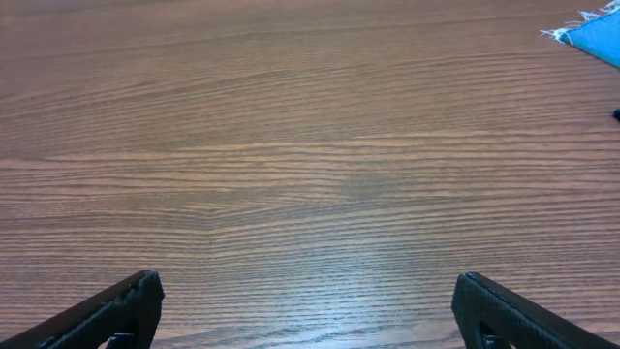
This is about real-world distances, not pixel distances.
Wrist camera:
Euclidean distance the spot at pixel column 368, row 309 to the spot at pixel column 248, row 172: 15.1 centimetres
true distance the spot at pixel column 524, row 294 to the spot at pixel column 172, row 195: 27.1 centimetres
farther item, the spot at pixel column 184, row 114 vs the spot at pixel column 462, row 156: The spot at pixel column 184, row 114
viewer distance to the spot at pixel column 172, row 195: 27.3 centimetres
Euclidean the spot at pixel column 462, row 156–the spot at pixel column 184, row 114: 28.2 centimetres
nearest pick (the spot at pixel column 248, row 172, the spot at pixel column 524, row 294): The spot at pixel column 524, row 294
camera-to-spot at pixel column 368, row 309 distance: 19.9 centimetres
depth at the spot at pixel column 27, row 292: 22.8 centimetres
